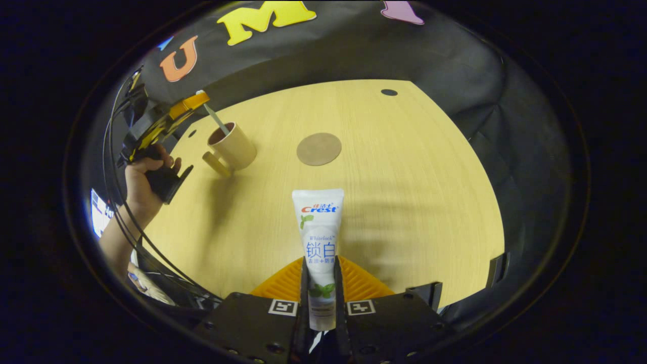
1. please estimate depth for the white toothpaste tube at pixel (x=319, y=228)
Depth: 136 millimeters.
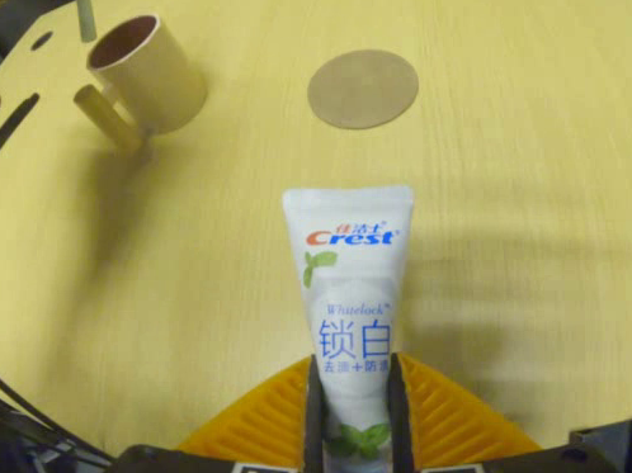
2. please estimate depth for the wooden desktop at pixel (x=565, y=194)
Depth: 262 millimeters.
